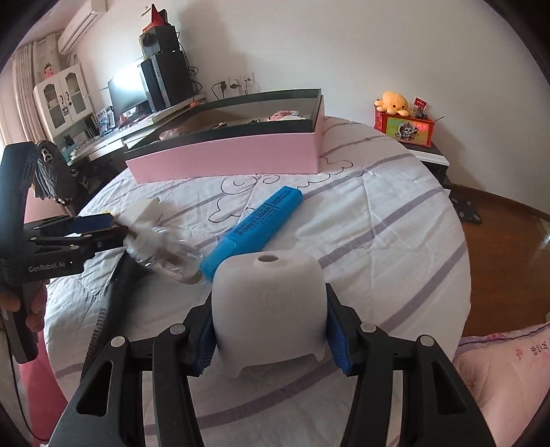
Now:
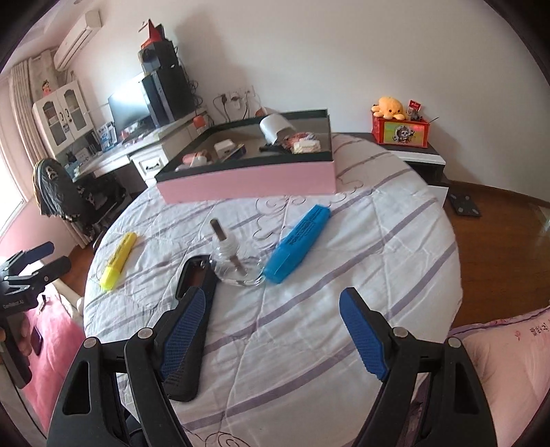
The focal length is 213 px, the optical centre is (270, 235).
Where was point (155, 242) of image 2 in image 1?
hidden
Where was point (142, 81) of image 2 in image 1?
[140, 65]
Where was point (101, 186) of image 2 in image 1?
[97, 170]
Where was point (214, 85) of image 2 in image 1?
[214, 71]
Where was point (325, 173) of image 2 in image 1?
[304, 148]
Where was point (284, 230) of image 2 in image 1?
[245, 212]
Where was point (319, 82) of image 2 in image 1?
[322, 73]
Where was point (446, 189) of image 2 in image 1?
[448, 191]
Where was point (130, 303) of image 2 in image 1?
[78, 287]
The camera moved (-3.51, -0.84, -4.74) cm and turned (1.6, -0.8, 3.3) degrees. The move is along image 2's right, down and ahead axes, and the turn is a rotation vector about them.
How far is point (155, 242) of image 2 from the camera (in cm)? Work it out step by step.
In image 1: hidden, so can't triangulate
Depth by eye ~ 26.8 cm
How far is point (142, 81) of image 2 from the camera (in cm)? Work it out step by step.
In image 1: (140, 65)
Lens distortion: too large to triangulate
Depth by eye ~ 83.2 cm
